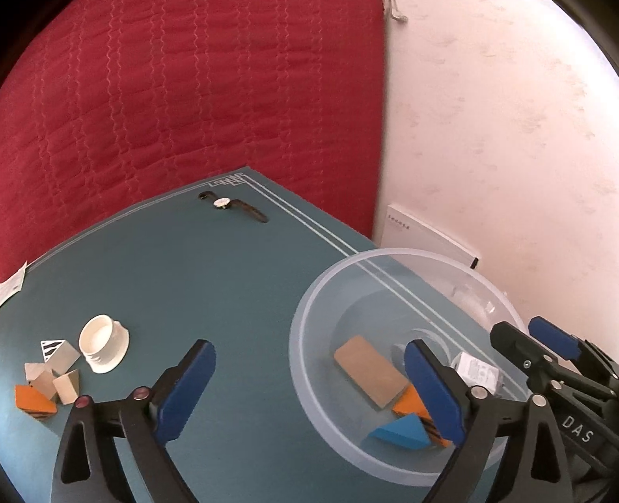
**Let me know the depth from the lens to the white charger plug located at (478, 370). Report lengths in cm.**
About 14.4 centimeters.

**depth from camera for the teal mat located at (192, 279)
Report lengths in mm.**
About 261 millimeters.

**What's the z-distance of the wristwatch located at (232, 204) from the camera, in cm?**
About 39.0 centimeters.

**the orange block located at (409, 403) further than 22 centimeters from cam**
No.

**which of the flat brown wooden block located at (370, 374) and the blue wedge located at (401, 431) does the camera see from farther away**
The flat brown wooden block.

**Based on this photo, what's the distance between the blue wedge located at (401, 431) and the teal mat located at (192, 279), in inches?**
About 10.1 inches.

